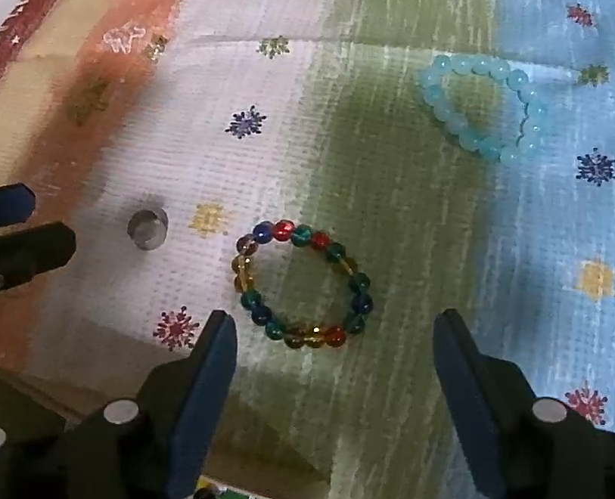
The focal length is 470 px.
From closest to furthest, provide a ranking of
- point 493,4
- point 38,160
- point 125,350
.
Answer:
point 125,350
point 493,4
point 38,160

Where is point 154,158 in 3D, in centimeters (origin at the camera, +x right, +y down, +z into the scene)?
(-9.2, -5.3, 26.3)

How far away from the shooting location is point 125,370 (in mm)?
222

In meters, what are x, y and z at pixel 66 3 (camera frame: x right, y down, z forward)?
(-0.238, -0.230, 0.359)

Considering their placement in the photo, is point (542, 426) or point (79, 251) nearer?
point (542, 426)

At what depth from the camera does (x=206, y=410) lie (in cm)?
9.6

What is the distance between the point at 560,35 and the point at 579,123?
6.7cm

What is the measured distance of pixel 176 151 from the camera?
26.1 centimetres

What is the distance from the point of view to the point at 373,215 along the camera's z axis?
0.224 metres

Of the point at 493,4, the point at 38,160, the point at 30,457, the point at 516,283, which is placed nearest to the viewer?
the point at 30,457

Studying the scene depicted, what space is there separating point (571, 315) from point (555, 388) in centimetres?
3.4

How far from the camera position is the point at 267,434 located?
202 mm

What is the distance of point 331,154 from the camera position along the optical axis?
23.9 centimetres

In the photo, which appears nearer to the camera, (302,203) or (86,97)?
(302,203)

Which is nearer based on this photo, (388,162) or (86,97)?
(388,162)

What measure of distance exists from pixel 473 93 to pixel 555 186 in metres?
0.069

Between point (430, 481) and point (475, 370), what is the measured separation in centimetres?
11.3

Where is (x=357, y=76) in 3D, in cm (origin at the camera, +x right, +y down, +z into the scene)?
(2.8, -9.9, 25.2)

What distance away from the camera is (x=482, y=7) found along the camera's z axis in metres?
0.249

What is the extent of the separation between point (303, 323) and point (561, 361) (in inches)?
4.68

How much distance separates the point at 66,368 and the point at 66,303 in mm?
37

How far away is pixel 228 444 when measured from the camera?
20.4 centimetres

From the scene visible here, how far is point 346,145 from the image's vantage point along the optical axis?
0.239m
